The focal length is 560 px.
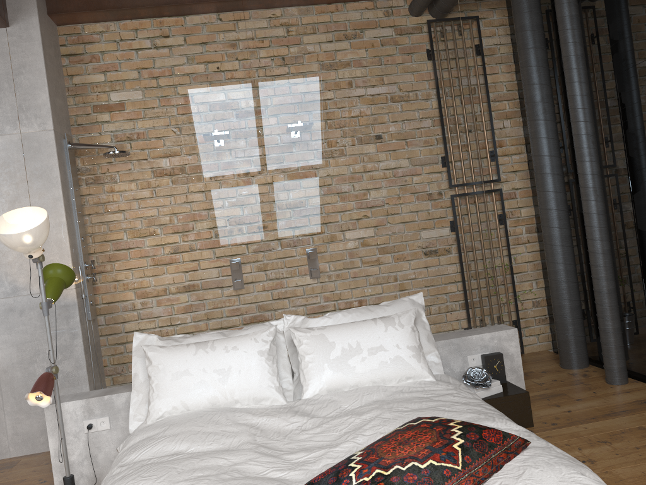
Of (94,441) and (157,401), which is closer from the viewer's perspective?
(157,401)

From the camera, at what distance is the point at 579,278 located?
14.2 ft

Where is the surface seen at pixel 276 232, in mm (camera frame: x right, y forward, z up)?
(-295, 3510, 65)

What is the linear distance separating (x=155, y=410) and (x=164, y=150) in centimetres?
154

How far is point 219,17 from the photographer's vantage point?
3487 millimetres

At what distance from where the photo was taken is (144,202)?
341cm

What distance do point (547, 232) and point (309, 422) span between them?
256 centimetres

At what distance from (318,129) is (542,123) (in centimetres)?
176

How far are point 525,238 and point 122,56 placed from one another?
347 centimetres

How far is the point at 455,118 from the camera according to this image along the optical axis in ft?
12.0

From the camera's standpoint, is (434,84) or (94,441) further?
(434,84)

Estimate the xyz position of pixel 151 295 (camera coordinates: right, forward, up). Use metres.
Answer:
(-1.05, 3.41, -0.32)

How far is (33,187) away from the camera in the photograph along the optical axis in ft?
10.9

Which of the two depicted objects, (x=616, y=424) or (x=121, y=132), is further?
(x=121, y=132)

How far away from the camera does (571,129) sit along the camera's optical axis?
12.3 ft

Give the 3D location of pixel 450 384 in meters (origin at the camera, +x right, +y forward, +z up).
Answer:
(0.66, 2.91, -0.74)

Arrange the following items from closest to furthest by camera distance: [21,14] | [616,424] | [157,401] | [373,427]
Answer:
1. [373,427]
2. [157,401]
3. [616,424]
4. [21,14]

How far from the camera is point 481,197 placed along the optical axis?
3.69 m

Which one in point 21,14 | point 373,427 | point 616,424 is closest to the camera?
point 373,427

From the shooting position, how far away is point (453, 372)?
343cm

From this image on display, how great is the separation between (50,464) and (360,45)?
11.1 ft

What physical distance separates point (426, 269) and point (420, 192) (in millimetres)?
505

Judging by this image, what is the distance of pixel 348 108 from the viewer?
358cm
